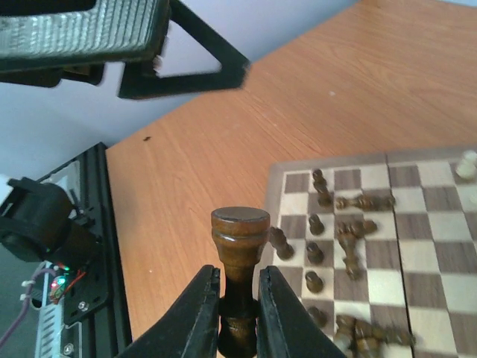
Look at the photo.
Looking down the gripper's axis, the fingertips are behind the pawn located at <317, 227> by 176 millimetres.
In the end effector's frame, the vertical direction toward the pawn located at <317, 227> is down.
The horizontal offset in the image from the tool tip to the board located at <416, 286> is 150 millimetres to the right.
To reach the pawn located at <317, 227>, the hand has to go right.
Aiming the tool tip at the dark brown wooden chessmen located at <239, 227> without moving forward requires 1 millimetre to the left and 24 millimetres up.
